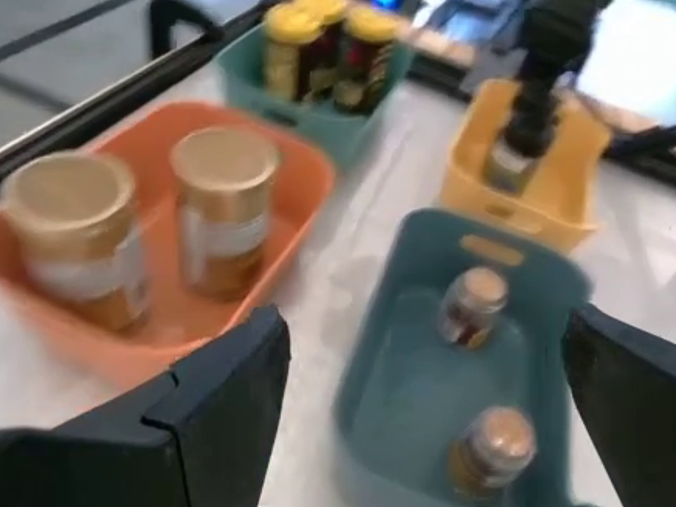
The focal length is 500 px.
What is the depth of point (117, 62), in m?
1.97
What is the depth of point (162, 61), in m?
0.54
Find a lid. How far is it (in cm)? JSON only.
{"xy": [292, 27], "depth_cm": 44.9}
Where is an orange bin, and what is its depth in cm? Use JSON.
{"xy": [127, 355], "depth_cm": 24.5}
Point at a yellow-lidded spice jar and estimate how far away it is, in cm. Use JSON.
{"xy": [68, 193], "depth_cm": 25.7}
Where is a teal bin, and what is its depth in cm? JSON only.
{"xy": [340, 132], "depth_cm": 42.8}
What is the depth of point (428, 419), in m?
0.34
